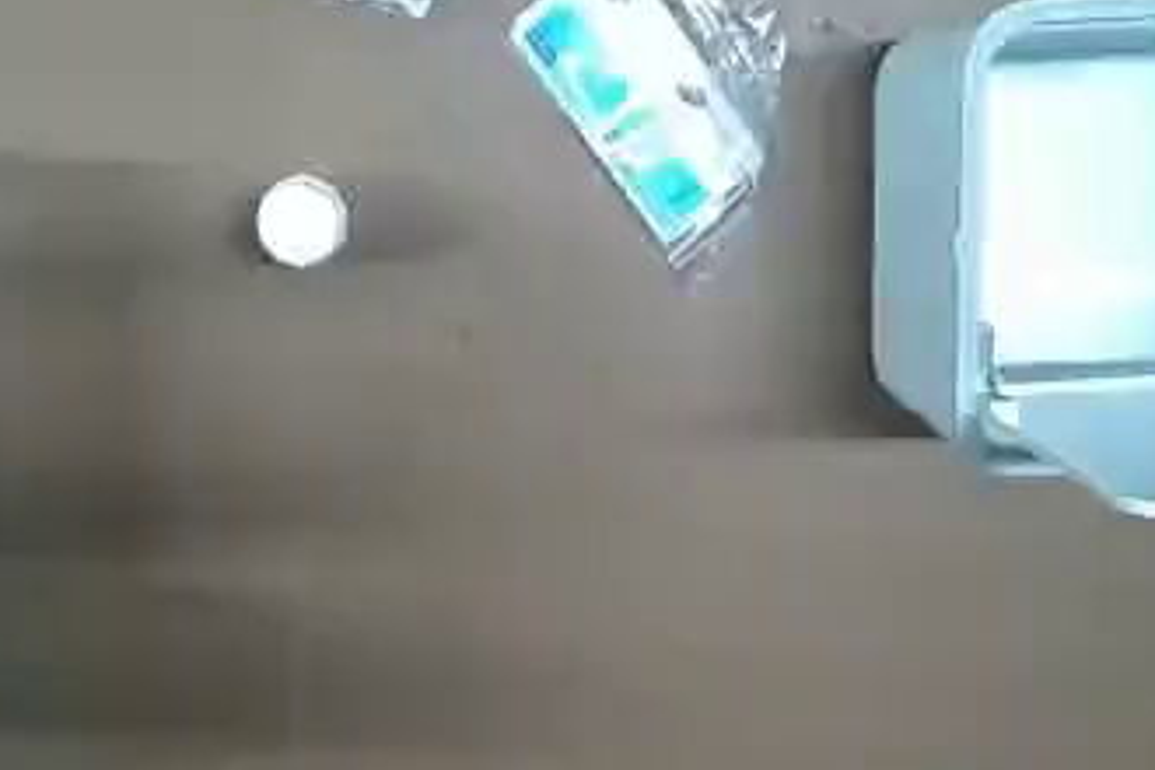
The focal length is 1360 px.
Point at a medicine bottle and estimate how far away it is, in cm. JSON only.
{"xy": [299, 222], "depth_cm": 47.4}
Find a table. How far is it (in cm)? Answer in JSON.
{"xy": [449, 589], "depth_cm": 56.7}
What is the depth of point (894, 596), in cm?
56.2
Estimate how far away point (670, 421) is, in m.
0.549
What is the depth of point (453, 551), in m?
0.563
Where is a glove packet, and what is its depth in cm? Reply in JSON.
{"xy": [659, 82], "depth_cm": 52.0}
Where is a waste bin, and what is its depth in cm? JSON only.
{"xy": [936, 236], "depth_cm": 44.4}
